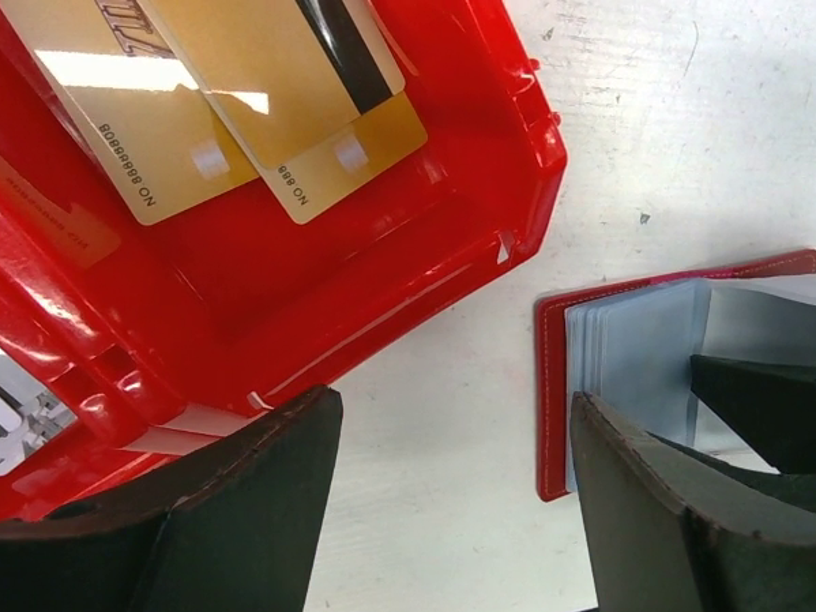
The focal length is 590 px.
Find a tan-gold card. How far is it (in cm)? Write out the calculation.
Position in the image: (172, 157)
Opposite edges: (76, 122), (175, 57)
Apparent size = √((175 − 76)² + (122 − 57)²) = 118 px
True size ≈ 3.3 cm
Depth = focal length × true size ÷ apparent size = 590 × 3.3 ÷ 118 = 16.5 cm
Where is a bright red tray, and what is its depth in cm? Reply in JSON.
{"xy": [221, 307], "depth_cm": 20.4}
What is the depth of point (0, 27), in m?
0.156
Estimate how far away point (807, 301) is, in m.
0.253
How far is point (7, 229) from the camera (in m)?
0.112
